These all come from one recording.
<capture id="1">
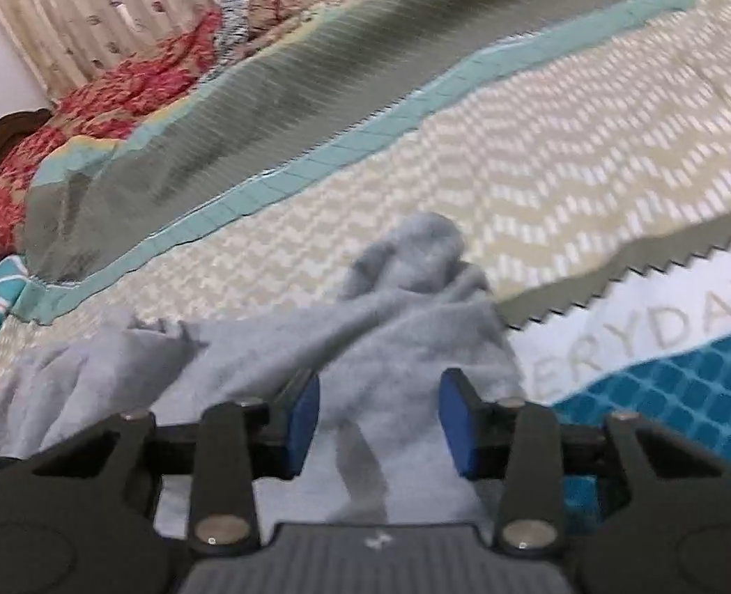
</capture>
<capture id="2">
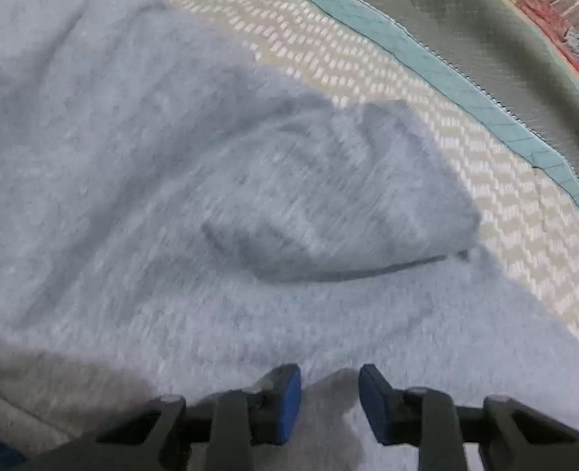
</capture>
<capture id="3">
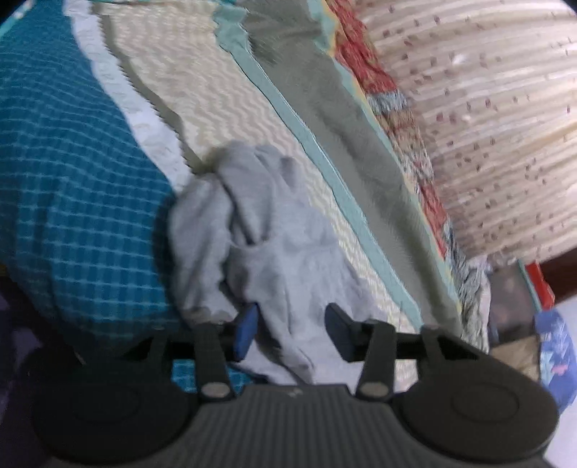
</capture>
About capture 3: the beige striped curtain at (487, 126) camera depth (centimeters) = 101.7
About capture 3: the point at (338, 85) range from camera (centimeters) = 59.6
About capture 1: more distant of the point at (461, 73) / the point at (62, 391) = point at (461, 73)
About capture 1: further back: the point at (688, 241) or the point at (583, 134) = point at (583, 134)
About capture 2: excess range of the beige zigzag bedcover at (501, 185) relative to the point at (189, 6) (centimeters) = 8.2
